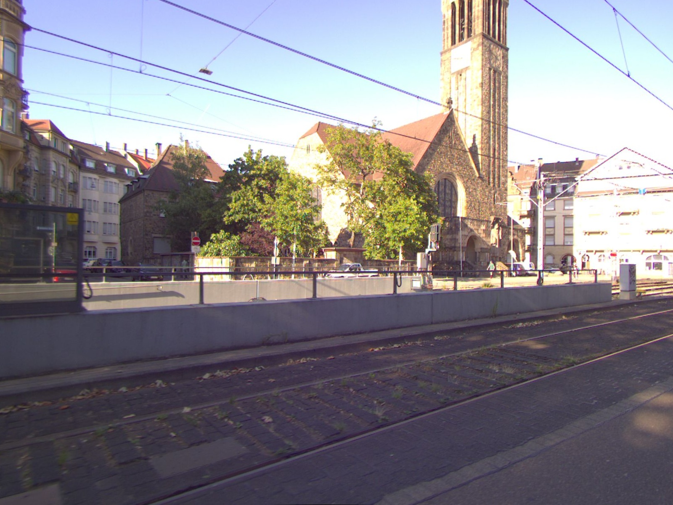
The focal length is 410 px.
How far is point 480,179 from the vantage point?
59.0 metres

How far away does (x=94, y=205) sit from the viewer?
69663 mm

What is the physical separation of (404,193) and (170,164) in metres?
26.6

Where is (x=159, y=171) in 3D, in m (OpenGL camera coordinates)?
(-21.33, 9.31, -49.45)

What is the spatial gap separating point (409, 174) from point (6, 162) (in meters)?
31.9

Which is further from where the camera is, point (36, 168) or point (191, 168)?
point (36, 168)

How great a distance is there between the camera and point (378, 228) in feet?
127

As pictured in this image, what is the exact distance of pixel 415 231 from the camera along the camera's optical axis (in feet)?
109

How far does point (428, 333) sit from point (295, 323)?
8.65 ft

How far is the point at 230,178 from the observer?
38.3 meters

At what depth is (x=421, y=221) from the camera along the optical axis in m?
32.8

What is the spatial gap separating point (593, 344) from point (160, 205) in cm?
4333

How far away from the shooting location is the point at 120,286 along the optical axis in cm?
1226

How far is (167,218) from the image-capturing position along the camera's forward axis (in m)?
48.3

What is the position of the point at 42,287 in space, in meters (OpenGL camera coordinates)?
(-7.97, -0.90, -11.00)

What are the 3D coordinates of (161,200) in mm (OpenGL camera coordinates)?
(-18752, 5369, -43855)

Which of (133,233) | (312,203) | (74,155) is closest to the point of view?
(312,203)

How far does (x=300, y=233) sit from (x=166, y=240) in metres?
22.3

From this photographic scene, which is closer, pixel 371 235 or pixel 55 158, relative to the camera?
pixel 371 235

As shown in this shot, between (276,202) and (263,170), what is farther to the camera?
(263,170)

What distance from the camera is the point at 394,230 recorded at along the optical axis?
3263cm

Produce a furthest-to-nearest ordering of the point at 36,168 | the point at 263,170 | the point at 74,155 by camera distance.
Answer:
the point at 74,155 > the point at 36,168 > the point at 263,170

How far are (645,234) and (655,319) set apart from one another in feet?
289
